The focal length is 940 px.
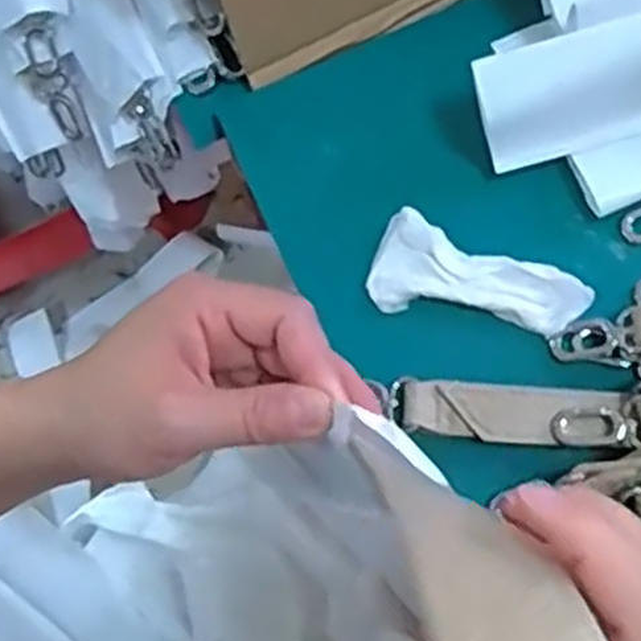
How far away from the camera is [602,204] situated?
436mm

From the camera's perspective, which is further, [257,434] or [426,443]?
[426,443]

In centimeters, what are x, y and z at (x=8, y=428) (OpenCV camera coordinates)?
(-11.0, 3.8, 34.0)

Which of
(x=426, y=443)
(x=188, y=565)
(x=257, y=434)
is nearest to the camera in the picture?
(x=257, y=434)

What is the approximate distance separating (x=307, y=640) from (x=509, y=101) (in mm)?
276

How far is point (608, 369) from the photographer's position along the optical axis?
41.9cm

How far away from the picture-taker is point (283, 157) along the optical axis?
1.531 feet

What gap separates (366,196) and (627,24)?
14.1 centimetres

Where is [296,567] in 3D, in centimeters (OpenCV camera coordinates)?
(-1.2, 12.8, 49.6)

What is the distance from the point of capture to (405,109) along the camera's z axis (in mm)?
469

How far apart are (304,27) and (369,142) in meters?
0.066

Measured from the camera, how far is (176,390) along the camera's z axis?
0.315 m

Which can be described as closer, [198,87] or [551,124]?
[551,124]

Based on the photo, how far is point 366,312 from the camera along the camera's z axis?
0.435 meters

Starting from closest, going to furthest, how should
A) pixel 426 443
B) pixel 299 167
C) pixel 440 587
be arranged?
pixel 440 587, pixel 426 443, pixel 299 167

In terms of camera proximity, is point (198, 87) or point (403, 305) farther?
point (198, 87)

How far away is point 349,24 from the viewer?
47.4cm

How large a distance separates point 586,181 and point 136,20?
249 millimetres

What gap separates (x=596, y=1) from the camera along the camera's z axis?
0.410 meters

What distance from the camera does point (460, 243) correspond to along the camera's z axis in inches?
17.56

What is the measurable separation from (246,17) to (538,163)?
0.155 m

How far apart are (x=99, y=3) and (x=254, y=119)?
0.373ft

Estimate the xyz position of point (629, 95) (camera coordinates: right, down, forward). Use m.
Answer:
(0.142, -0.103, 0.425)
